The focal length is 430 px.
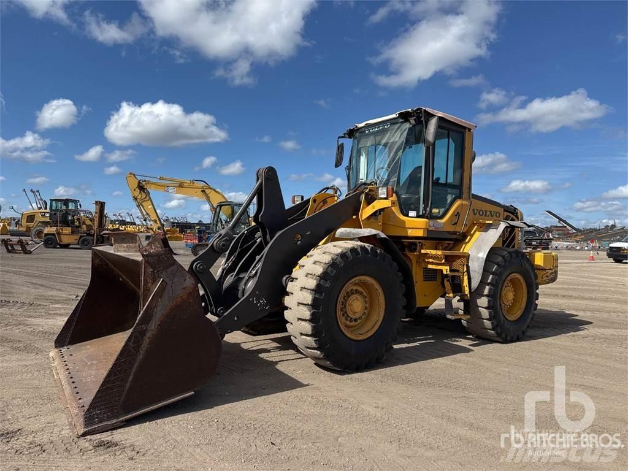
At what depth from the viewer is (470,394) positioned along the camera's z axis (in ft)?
13.2

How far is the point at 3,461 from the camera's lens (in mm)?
2688

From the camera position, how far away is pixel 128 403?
10.4ft

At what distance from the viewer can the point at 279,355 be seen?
5020 millimetres

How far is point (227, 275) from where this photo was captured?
17.2ft

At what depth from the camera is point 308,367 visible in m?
4.61

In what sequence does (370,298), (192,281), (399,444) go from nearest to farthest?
(399,444) → (192,281) → (370,298)

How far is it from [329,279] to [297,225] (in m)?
0.82

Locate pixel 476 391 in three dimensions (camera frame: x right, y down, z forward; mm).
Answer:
(1558, 1493, 4098)

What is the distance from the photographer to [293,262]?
15.4 feet

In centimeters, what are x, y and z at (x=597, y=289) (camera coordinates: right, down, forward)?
(820, 157, 1241)

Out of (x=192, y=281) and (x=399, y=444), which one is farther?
(x=192, y=281)

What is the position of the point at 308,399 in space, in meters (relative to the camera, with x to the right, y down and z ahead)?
(-0.05, 1.45, 3.78)

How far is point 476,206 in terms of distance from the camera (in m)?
6.59

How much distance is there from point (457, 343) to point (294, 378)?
274cm

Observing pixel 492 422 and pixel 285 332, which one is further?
pixel 285 332

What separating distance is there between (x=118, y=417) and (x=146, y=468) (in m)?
0.60

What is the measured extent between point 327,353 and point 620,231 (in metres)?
66.6

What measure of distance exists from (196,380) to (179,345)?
1.12ft

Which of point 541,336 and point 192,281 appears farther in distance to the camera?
point 541,336

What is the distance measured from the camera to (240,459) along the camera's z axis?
2.80 m

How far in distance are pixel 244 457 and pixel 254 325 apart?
256 centimetres

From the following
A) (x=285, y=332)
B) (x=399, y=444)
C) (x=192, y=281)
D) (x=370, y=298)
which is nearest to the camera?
(x=399, y=444)
